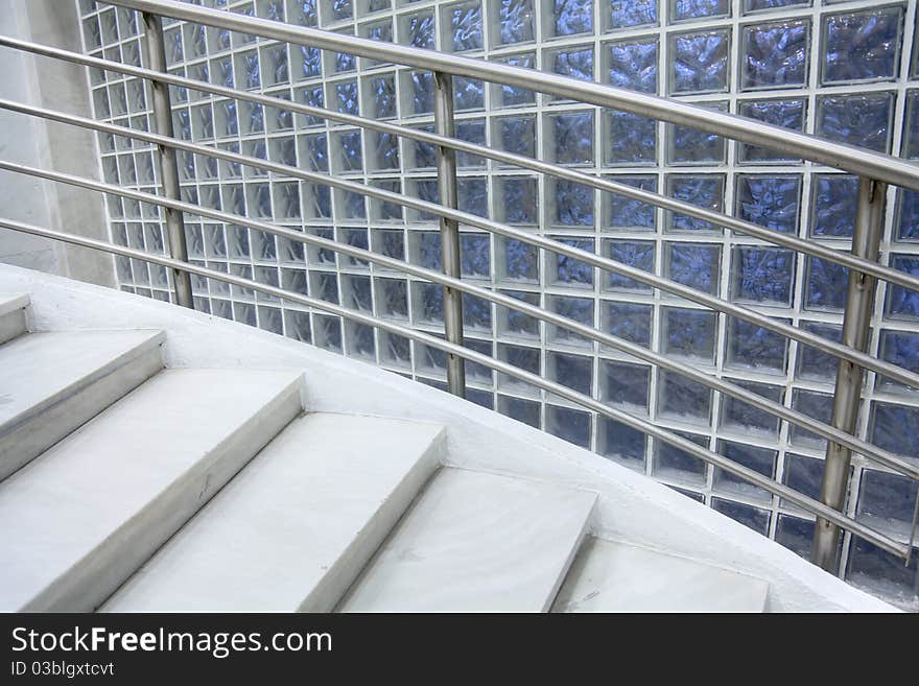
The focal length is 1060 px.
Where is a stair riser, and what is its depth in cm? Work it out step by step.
Position in the image: (164, 515)
Endpoints: (24, 611), (300, 396)
Size in the image = sqrt((300 - 24)**2 + (611 - 396)**2) = 350 px
Actual size ~ 63.4 cm
Distance from the camera = focal length * actual size / size in the image = 1060 * 63.4 / 350 = 192.0 cm
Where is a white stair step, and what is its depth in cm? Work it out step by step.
Position in the image: (289, 520)
Endpoints: (104, 611), (440, 429)
Size in the image = sqrt((440 - 104)**2 + (611 - 429)**2) = 382 px
Actual size ~ 71.8 cm
Distance from the camera = focal length * actual size / size in the image = 1060 * 71.8 / 382 = 199.2 cm
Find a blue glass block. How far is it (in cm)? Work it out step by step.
Position in the image: (862, 45)
Endpoints: (822, 69), (902, 20)
Size in the image = sqrt((902 - 822)**2 + (69 - 20)**2) = 94 px
Actual size ~ 23.9 cm
Distance from the camera = focal length * actual size / size in the image = 1060 * 23.9 / 94 = 269.5 cm
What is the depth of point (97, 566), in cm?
178.2
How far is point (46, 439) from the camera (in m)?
2.119
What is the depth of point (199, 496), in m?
2.038
